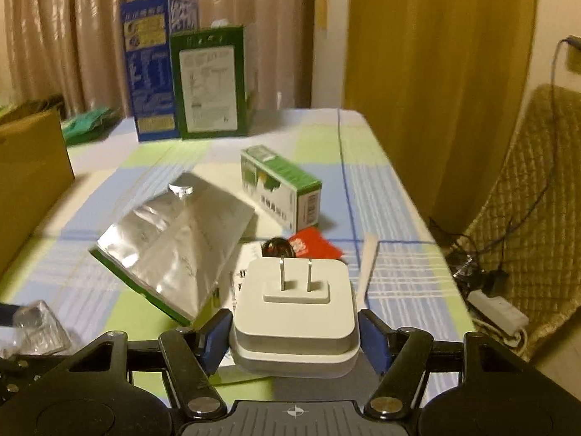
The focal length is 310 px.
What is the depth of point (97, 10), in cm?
101.0
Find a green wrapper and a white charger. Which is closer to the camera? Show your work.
Green wrapper: pixel (88, 125), depth ~ 53.0 cm
White charger: pixel (296, 315), depth ~ 12.1 cm
Comparison: 12.1 < 53.0
Closer to the camera: white charger
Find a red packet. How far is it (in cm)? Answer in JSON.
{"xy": [315, 246], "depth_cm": 28.6}
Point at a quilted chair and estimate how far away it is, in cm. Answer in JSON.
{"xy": [558, 202], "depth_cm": 47.2}
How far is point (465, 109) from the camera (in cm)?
65.8
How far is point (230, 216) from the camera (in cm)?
26.8
